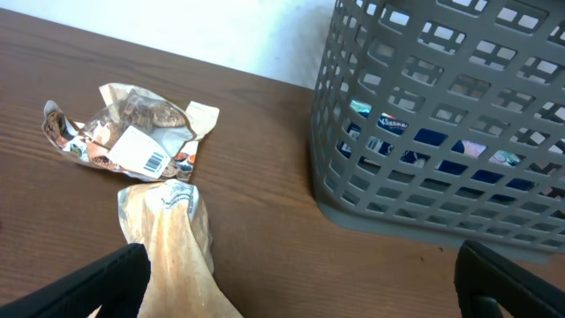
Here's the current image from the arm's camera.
Query: After a horizontal flip (left swapped with right), which half of the image would the pale tan packet at (163, 213) be in, left or right?
a. left
b. right
Result: b
Query: If a plan requires the pale tan packet at (163, 213) to be right of the gripper in the camera view, is that requirement met?
a. no
b. yes
Result: a
